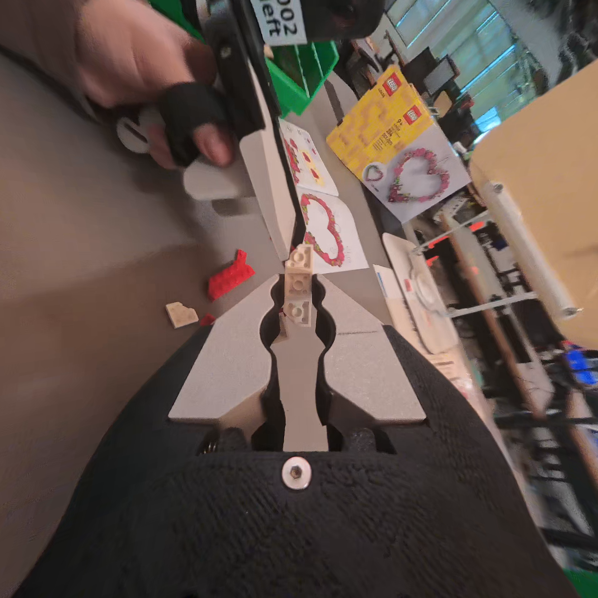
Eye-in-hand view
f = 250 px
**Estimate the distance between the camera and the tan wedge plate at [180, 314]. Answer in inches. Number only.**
6.5

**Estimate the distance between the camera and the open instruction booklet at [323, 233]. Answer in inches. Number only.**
12.7

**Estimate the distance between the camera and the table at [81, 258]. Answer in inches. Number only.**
5.7

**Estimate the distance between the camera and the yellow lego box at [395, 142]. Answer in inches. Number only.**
16.7

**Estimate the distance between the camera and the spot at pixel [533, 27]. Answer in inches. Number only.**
192.9

